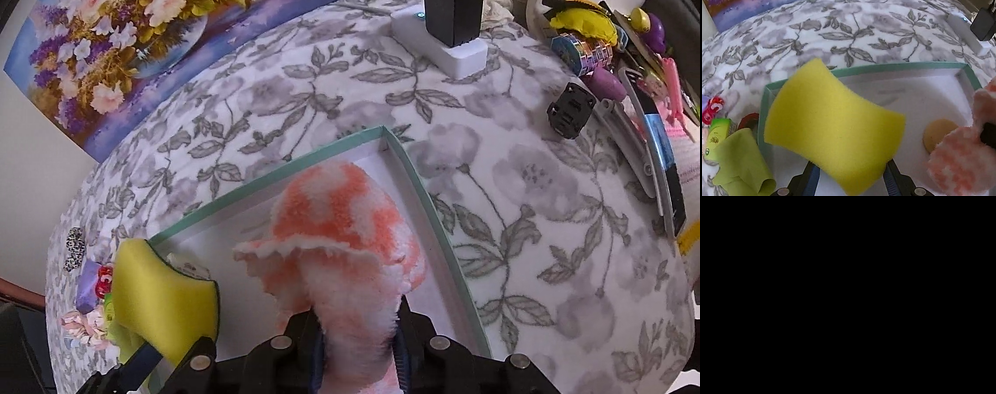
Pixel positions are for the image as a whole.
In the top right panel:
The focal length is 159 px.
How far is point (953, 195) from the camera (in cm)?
11.4
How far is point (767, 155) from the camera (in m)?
0.166
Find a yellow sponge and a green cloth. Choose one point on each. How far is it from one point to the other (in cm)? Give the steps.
Yellow sponge: pixel (832, 125), depth ≈ 10.6 cm
Green cloth: pixel (742, 163), depth ≈ 15.2 cm
Difference in the image plane ≈ 12.5 cm
Depth difference = 15.2 - 10.6 = 4.6 cm
Total distance = √(difference in the image plane² + depth difference²) = √(12.5² + 4.6²) = 13.3 cm
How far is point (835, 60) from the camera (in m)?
0.223
